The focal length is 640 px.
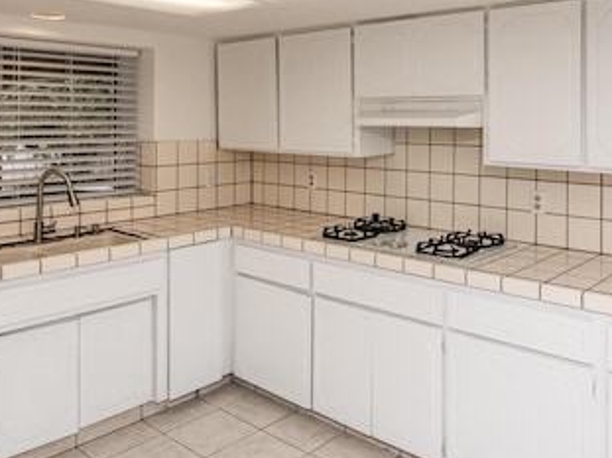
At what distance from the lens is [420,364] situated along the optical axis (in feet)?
8.78

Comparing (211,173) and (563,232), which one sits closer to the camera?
(563,232)

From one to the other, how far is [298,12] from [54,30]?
49.8 inches

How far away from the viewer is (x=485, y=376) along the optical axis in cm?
246

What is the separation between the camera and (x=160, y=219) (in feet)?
12.4

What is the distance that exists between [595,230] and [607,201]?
0.45 feet

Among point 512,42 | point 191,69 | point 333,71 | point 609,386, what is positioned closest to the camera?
point 609,386

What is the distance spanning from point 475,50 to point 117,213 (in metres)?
2.13

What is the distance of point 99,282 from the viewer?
2.98 meters

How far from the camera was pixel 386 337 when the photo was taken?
2792 millimetres

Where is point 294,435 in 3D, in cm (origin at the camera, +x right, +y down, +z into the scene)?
(-5, 98, 312)

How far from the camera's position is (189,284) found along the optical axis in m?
3.35

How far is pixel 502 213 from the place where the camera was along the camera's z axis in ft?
9.80

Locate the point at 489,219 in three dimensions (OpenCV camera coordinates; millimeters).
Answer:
(888, -49, 3042)

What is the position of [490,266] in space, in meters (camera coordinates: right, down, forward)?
(0.74, 0.15, 2.52)

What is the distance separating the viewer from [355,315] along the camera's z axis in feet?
9.57

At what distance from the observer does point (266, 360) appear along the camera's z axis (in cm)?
340

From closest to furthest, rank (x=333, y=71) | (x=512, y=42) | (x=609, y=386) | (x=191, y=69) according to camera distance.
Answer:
(x=609, y=386), (x=512, y=42), (x=333, y=71), (x=191, y=69)

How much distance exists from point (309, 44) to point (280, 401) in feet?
6.22

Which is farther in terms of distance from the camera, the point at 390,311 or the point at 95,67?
the point at 95,67

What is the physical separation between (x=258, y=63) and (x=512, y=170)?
1.59 meters

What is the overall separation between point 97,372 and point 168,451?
0.48 m
